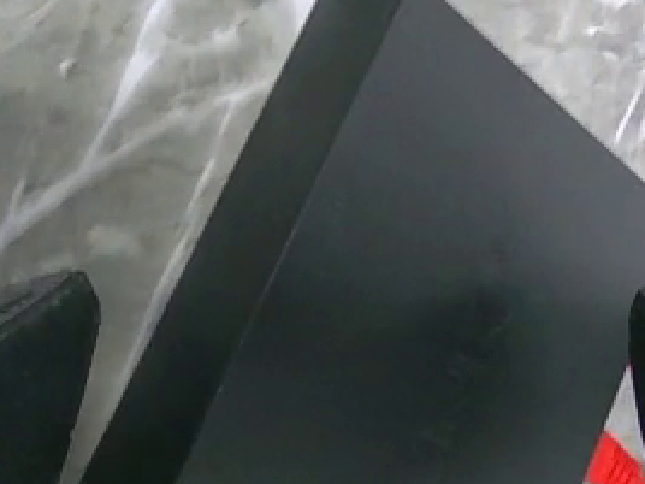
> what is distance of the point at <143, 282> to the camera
Somewhere near 0.164 m.
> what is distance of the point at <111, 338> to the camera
Somewhere near 0.162 m.
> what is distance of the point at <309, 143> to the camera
Somewhere near 0.155 m.
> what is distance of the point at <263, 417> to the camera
Somewhere near 0.150 m.
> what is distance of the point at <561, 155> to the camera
Somewhere near 0.184 m.
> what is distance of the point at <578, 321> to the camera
Somewhere near 0.195 m.
